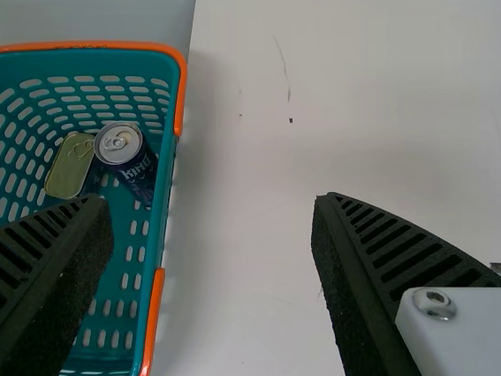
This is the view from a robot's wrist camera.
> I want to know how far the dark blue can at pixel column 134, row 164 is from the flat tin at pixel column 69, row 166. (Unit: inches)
Around 6.6 inches.
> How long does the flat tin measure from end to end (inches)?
Around 4.0 inches.
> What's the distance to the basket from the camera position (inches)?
Around 12.2 inches.
